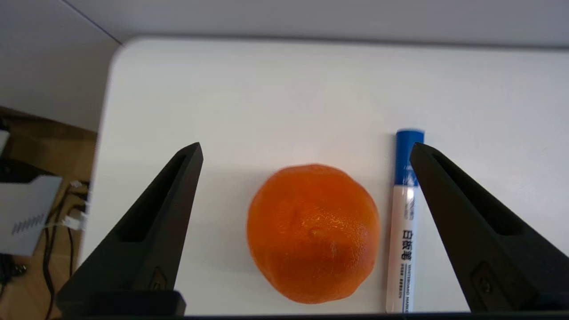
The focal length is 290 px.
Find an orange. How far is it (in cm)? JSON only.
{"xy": [313, 233], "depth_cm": 13.7}
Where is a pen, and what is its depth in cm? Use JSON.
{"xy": [403, 222], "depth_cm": 18.9}
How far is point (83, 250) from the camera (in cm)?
22.5
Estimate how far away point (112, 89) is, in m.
0.24
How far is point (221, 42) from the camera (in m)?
0.23
